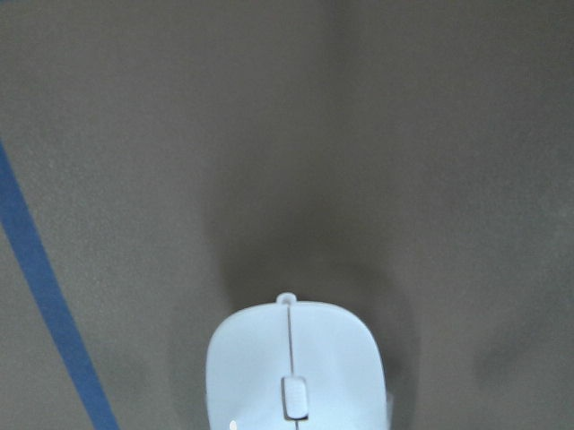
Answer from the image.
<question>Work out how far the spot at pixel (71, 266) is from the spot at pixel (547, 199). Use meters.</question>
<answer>0.158m</answer>
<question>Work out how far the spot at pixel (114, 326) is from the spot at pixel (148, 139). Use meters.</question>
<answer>0.074m</answer>
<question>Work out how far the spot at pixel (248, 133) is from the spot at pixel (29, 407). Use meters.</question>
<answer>0.147m</answer>
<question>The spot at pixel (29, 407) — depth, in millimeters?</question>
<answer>169mm</answer>
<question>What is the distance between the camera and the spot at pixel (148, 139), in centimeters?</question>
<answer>12.3cm</answer>
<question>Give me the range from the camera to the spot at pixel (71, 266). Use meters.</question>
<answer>0.141m</answer>
